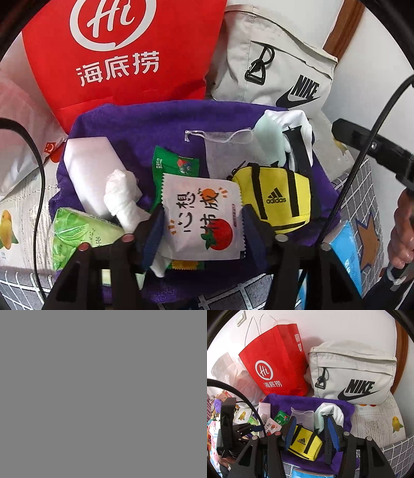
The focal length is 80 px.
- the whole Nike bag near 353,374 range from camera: 18.8 cm
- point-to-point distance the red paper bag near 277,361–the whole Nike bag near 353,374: 21.7 cm
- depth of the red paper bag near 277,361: 19.8 cm
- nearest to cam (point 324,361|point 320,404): Point 324,361
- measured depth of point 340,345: 18.5 cm
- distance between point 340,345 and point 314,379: 13.5 cm
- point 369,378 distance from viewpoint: 17.8 cm
